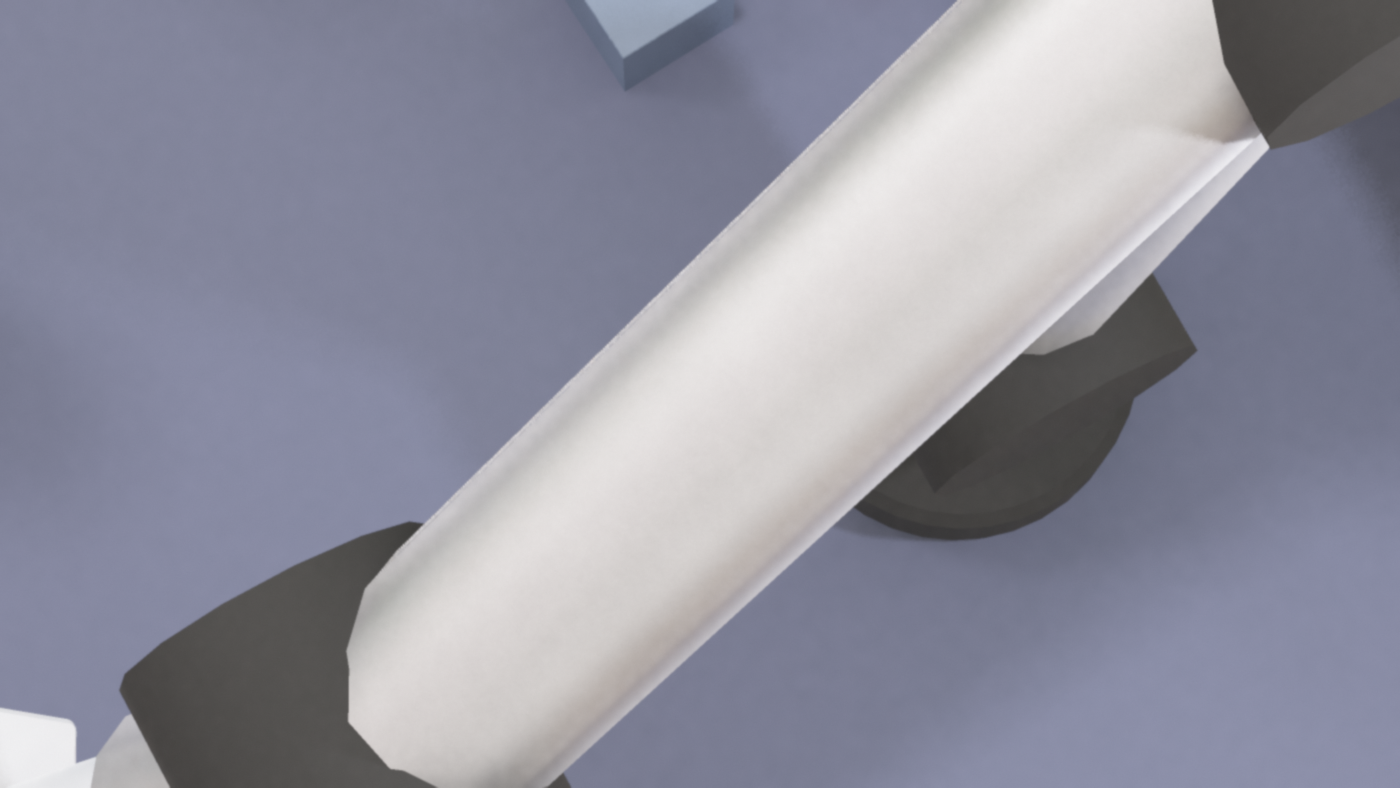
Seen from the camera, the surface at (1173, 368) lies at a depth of 3.8 ft.
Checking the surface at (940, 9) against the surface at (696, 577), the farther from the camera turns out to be the surface at (940, 9).
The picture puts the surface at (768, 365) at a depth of 2.9 ft.
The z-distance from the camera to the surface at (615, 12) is 4.1 ft.
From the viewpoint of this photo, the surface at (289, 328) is 4.2 ft away.
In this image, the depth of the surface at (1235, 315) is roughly 4.2 ft.
